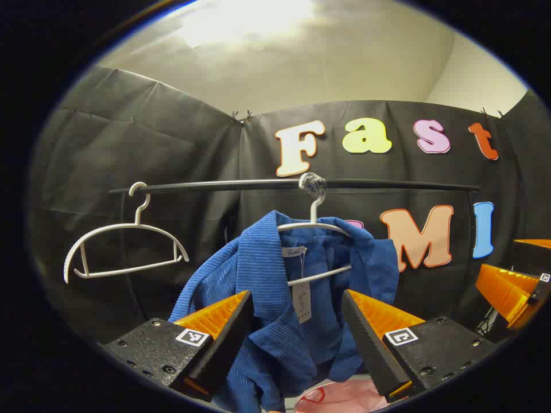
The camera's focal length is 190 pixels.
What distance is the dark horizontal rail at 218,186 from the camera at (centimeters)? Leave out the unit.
28.8
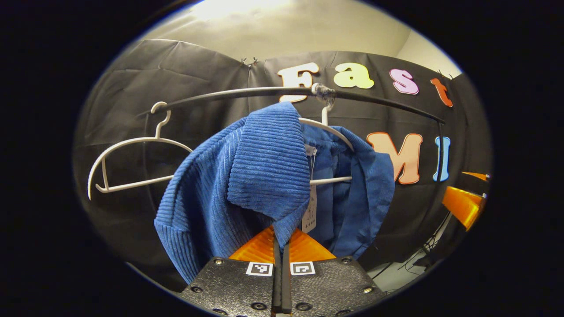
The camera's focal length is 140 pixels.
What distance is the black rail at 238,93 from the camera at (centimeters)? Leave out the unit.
20.4
